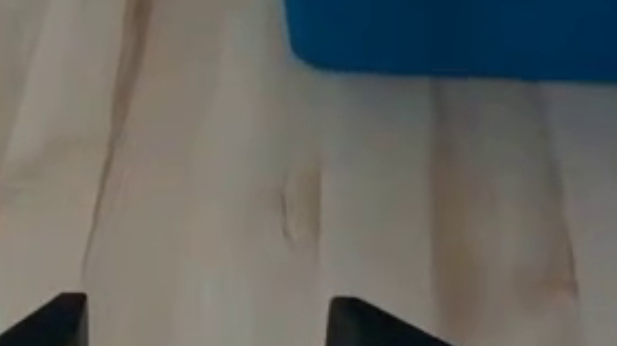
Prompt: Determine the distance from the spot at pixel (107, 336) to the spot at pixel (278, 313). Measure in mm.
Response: 65mm

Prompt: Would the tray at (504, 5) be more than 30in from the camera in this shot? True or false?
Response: false

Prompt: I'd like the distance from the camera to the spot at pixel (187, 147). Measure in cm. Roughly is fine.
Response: 31cm

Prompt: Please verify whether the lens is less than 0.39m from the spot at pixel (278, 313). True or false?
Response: true

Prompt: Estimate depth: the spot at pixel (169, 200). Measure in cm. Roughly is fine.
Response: 30cm

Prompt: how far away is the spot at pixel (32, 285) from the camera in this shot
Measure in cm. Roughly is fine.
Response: 27cm

